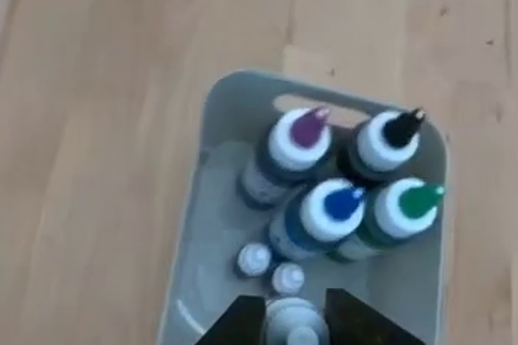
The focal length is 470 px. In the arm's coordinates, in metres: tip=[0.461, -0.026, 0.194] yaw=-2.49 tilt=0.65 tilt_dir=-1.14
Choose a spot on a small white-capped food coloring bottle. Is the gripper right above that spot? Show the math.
Small white-capped food coloring bottle: pixel (293, 328)
Spot straight below the gripper: (293, 307)
Gap right in the picture ≈ -0.004 m
Gap up in the picture ≈ -0.006 m
Picture right, in the arm's axes = (cos(yaw), sin(yaw)) = (cos(-2.49), sin(-2.49)) = (-0.795, -0.606)
Picture up, in the arm's axes = (-sin(yaw), cos(yaw)) = (0.606, -0.795)
Move = gap right × picture right + gap up × picture up = -0.004 × (-0.795, -0.606) + (-0.006) × (0.606, -0.795) = (0.000, 0.007) m
Goal = tip + move = (0.461, -0.026) + (0.000, 0.007) = (0.461, -0.019) m
Distance to move = √(0.000² + 0.007²) = 0.007 m
Lined up (within 0.02 m)? 0.007 < 0.02, so yes
